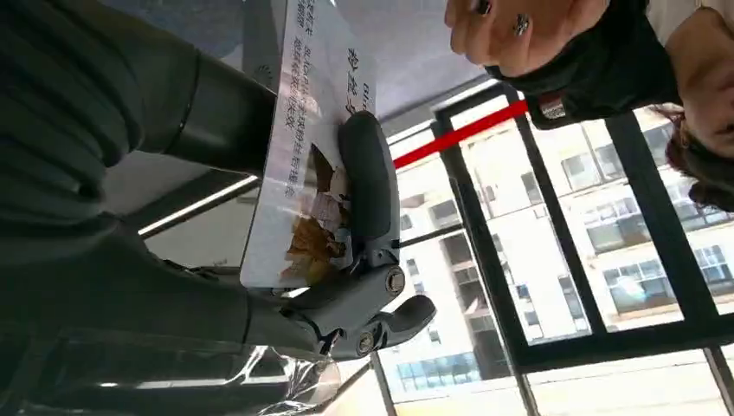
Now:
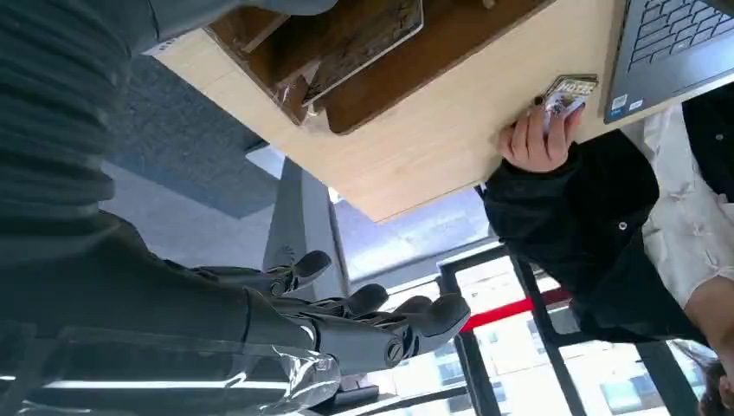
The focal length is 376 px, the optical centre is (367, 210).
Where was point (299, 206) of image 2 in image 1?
[270, 21]
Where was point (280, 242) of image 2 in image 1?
[256, 64]
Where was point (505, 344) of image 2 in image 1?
[499, 182]
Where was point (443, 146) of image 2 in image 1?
out of view
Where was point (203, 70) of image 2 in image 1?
out of view
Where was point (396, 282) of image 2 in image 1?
[390, 133]
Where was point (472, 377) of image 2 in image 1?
[466, 214]
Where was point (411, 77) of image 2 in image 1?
out of view
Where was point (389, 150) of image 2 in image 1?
out of view
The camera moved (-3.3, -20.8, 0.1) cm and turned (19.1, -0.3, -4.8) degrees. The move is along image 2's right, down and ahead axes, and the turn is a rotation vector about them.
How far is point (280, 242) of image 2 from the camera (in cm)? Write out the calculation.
In image 1: (256, 64)
Lens distortion: small
With the camera's turn undone = (256, 64) rotated by (-19.1, 0.3, 4.8) degrees = (273, 188)
Disparity in y = 188 - 242 = -54 px
Pixels from centre = 188 - 210 = -22 px
Depth = (focal length * move down - pixels from centre * move ahead) / disparity = (376 * (-20.8) - (-22) * 0.1) / (-54) = (-7820.8 - (-2.2)) / (-54) = -7818.6 / (-54) = 144.8 cm
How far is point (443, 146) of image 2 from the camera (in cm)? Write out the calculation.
In image 1: out of view, so can't triangulate
Estimated depth ≈ 50.2 cm
